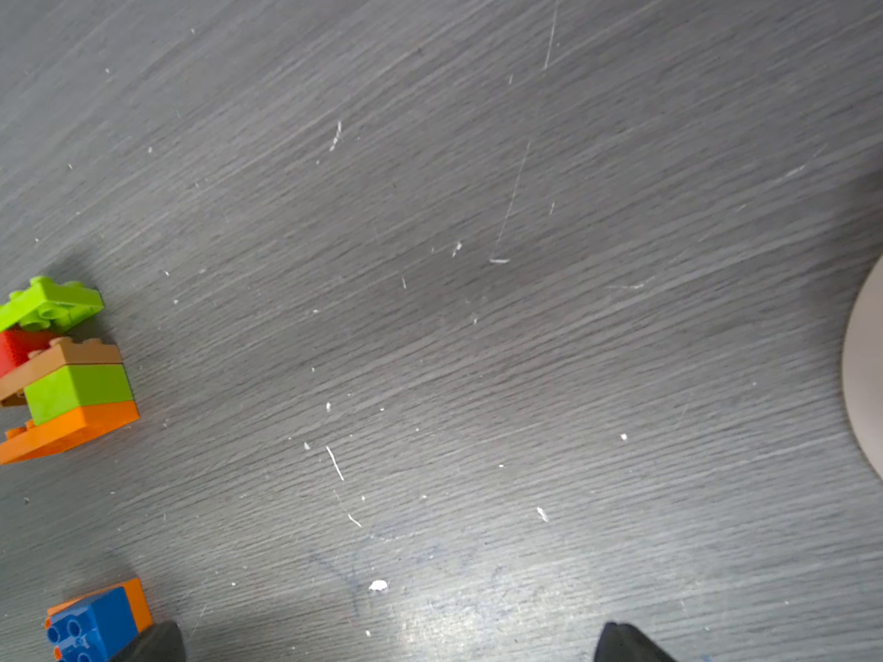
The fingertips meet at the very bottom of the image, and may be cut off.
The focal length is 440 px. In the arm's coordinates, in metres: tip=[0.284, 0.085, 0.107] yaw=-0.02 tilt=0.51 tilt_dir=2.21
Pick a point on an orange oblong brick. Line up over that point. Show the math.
Orange oblong brick: pixel (88, 421)
Where the gripper would land: (478, 505)
Offset right in the image ≈ -0.182 m
Offset up in the image ≈ 0.028 m
Image right, in the arm's axes = (cos(yaw), sin(yaw)) = (cos(-0.02), sin(-0.02)) = (1.000, -0.020)
Image up, in the arm's axes = (-sin(yaw), cos(yaw)) = (0.020, 1.000)
Move = offset right * image right + offset up * image up = -0.182 * (1.000, -0.020) + 0.028 * (0.020, 1.000) = (-0.181, 0.032) m
Goal = tip + move = (0.284, 0.085) + (-0.181, 0.032) = (0.103, 0.117) m
Distance to move = sqrt((-0.181)^2 + 0.032^2) = 0.184 m
Lined up already (within 0.02 m)? 0.184 >= 0.02, so no
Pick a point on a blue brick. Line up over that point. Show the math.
Blue brick: pixel (92, 628)
Where the gripper would land: (478, 505)
Offset right in the image ≈ -0.187 m
Offset up in the image ≈ -0.069 m
Image right, in the arm's axes = (cos(yaw), sin(yaw)) = (cos(-0.02), sin(-0.02)) = (1.000, -0.020)
Image up, in the arm's axes = (-sin(yaw), cos(yaw)) = (0.020, 1.000)
Move = offset right * image right + offset up * image up = -0.187 * (1.000, -0.020) + (-0.069) * (0.020, 1.000) = (-0.188, -0.065) m
Goal = tip + move = (0.284, 0.085) + (-0.188, -0.065) = (0.096, 0.020) m
Distance to move = sqrt((-0.188)^2 + (-0.065)^2) = 0.199 m
Lined up already (within 0.02 m)? 0.199 >= 0.02, so no
